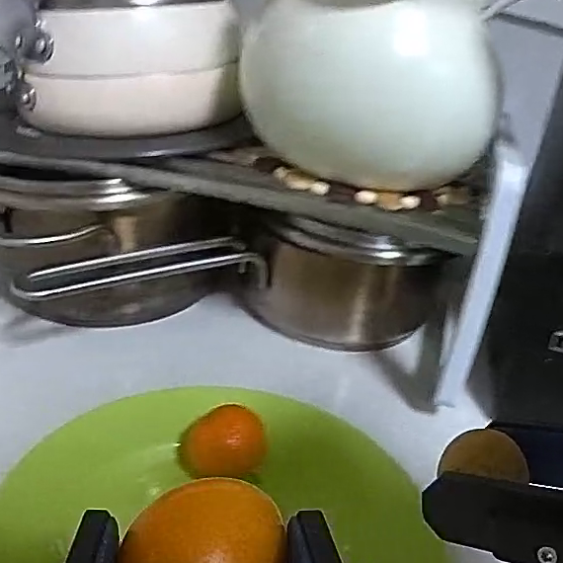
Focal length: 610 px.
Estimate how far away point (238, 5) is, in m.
0.41
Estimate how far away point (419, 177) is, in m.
0.30
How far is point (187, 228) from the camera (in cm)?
39.8
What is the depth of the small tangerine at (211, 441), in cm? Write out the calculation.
Physical span ≈ 4.4 cm
Endpoints: (179, 441), (266, 441)
Span in pixels = 266 − 179 = 87 px
Distance from the camera = focal length × physical span / span in pixels = 610 × 4.4 / 87 = 30.9 cm
